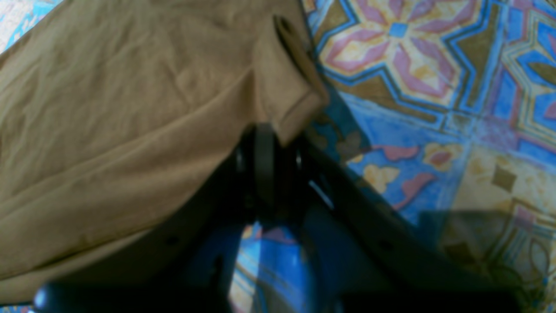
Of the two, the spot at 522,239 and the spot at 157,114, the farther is the spot at 157,114.
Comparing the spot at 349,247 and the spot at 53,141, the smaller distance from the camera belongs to the spot at 349,247.
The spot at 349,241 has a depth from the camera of 63mm.
